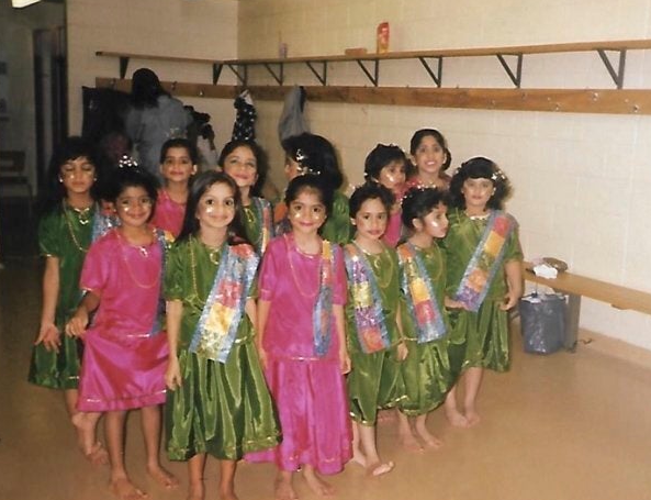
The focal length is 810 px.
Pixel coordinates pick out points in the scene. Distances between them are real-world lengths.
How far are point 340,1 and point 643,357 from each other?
3.37 m

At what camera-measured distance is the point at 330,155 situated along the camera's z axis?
3.37 m

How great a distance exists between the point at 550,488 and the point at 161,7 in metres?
5.57

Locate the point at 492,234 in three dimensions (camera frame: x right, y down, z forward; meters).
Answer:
(0.66, -0.06, 3.20)

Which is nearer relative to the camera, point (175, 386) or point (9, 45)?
point (175, 386)

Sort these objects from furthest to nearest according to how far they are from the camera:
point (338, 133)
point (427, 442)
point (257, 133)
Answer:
point (257, 133) → point (338, 133) → point (427, 442)

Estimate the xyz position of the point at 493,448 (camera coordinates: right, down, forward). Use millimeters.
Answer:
(638, 755, 3090)

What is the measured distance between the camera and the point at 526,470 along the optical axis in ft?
9.51

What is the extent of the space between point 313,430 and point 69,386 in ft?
3.18

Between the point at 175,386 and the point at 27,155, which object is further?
the point at 27,155

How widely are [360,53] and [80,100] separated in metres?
2.57

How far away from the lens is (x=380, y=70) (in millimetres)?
5680

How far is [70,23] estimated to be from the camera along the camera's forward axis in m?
6.67

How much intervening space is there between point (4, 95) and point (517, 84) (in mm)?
4514

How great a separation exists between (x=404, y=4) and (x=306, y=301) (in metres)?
3.28

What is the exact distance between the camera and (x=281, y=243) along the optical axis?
8.47ft

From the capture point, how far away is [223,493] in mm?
2577

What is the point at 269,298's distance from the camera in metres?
2.57

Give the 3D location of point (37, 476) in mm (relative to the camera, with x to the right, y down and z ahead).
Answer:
(-978, 769, 2758)

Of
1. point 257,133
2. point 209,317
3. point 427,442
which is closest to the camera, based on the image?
point 209,317

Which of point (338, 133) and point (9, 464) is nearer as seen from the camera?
point (9, 464)

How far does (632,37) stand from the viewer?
12.5 feet

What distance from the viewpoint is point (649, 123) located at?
12.5 feet
